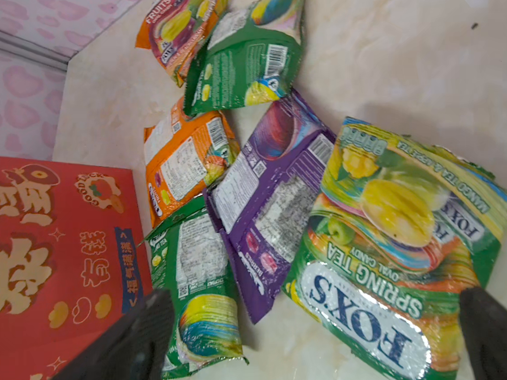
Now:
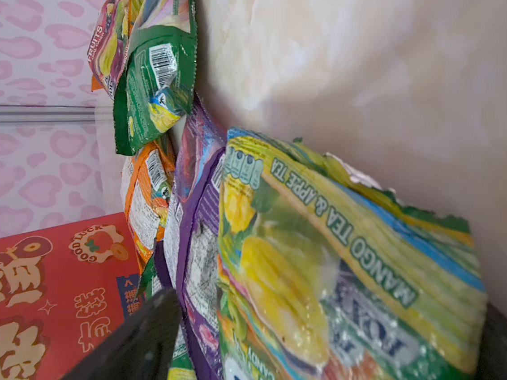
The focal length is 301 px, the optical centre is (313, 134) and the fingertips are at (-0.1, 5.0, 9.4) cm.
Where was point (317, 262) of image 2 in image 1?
[434, 192]
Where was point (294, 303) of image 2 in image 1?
[411, 214]
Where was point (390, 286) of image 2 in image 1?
[477, 203]
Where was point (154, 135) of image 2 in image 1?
[234, 106]
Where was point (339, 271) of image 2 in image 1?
[449, 197]
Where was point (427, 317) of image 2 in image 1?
[491, 218]
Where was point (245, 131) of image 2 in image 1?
[366, 122]
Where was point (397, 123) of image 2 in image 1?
[463, 141]
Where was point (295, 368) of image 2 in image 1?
[402, 250]
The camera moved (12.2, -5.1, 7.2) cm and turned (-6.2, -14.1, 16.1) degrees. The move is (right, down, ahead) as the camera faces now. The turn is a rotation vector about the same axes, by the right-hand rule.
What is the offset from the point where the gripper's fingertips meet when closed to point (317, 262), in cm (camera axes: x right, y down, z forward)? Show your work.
In image 1: (434, 192)
Lens distortion: small
Corrected for the turn = (434, 192) rotated by (6.2, 14.1, -16.1) degrees = (538, 113)
Parallax in x = 538 - 317 = 221 px
Pixels from centre = 538 - 313 = 225 px
Depth = (focal length · move right - pixels from centre · move ahead) / parallax = (301 · 12.2 - 225 · 7.2) / 221 = (3672.2 - 1620) / 221 = 2052.2 / 221 = 9.3 cm
Right of the camera ≈ 0.1 cm
Down from the camera ≈ 3.7 cm
Offset = (right, down, depth) - fingertips = (0.1, 3.7, 9.3) - (-0.1, 5.0, 9.4) = (0.2, -1.3, -0.1) cm
Between the fingers? maybe
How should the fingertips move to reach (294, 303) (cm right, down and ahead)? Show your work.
In image 1: (411, 214)
Lens distortion: small
Corrected for the turn = (411, 214) rotated by (6.2, 14.1, -16.1) degrees = (515, 144)
Parallax in x = 515 - 294 = 221 px
Pixels from centre = 515 - 313 = 202 px
Depth = (focal length · move right - pixels from centre · move ahead) / parallax = (301 · 12.2 - 202 · 7.2) / 221 = (3672.2 - 1454.4) / 221 = 2217.8 / 221 = 10.0 cm
Right of the camera ≈ -0.6 cm
Down from the camera ≈ 5.3 cm
Offset = (right, down, depth) - fingertips = (-0.6, 5.3, 10.0) - (-0.1, 5.0, 9.4) = (-0.5, 0.3, 0.6) cm
Between the fingers? yes
